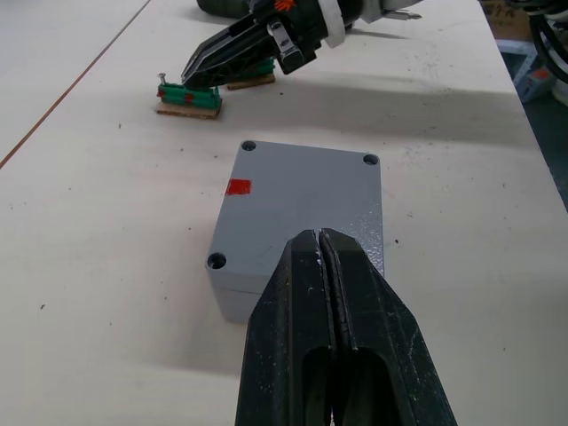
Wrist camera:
### Which is nearer to the camera, would you say: the lid @ (302, 200) or the spot at pixel (406, 250)?
[A] the spot at pixel (406, 250)
[B] the lid @ (302, 200)
[B]

### I want to know how far the spot at pixel (515, 133) is from the camera.
[A] 111 mm
[B] 286 mm
[C] 178 mm
[D] 460 mm
[B]

### Compare the spot at pixel (90, 248) with the spot at pixel (243, 232): which one is closer to the camera?
[A] the spot at pixel (243, 232)
[B] the spot at pixel (90, 248)
[A]

### Distance of the lid @ (302, 200) relative to the spot at pixel (90, 248)?
[A] 1094 mm
[B] 264 mm
[C] 537 mm
[D] 129 mm
[D]

